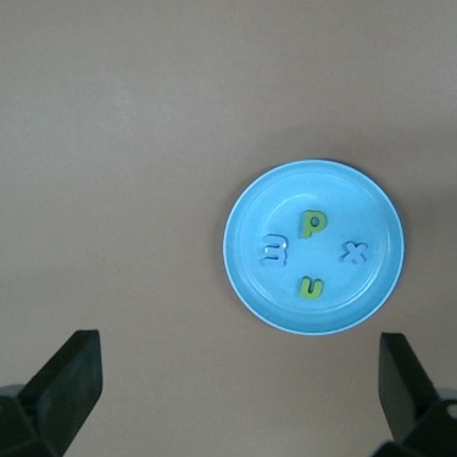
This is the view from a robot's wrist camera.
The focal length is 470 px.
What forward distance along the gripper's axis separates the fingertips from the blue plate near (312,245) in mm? 380 mm
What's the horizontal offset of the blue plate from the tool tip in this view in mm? Right: 59 mm
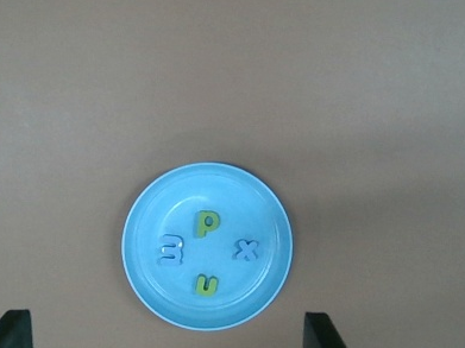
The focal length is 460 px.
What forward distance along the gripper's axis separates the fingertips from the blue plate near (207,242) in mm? 393 mm
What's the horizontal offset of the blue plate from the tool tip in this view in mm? Right: 23 mm
